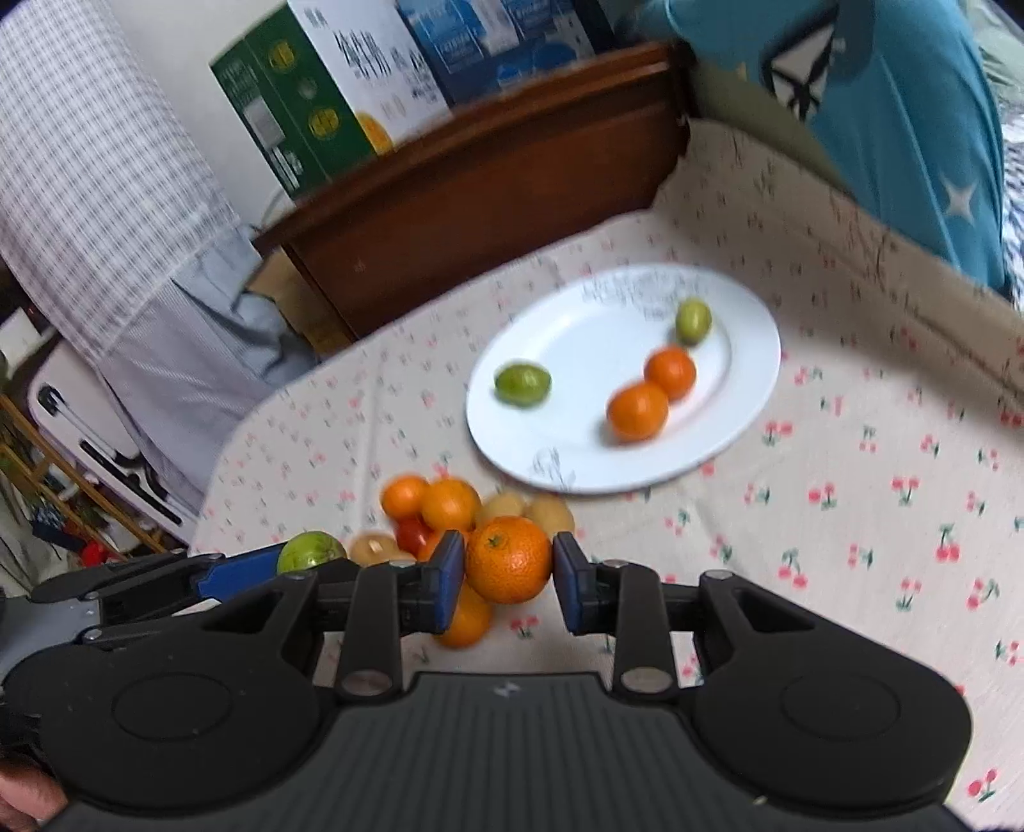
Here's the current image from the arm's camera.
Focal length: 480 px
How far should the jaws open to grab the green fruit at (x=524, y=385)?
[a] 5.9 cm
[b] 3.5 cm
[b] 3.5 cm
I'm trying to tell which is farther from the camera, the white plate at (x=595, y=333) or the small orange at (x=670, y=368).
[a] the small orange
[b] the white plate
[b] the white plate
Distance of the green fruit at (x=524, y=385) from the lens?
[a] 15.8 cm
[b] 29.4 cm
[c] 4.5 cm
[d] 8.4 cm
[b] 29.4 cm
